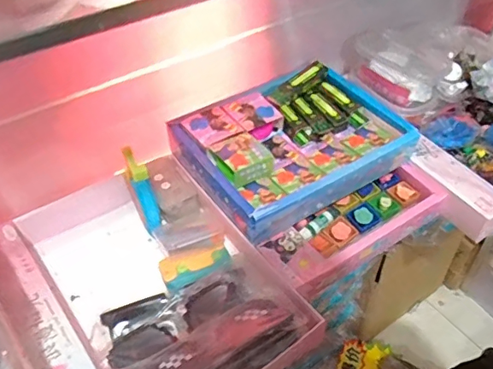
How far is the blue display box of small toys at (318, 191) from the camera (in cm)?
55.9
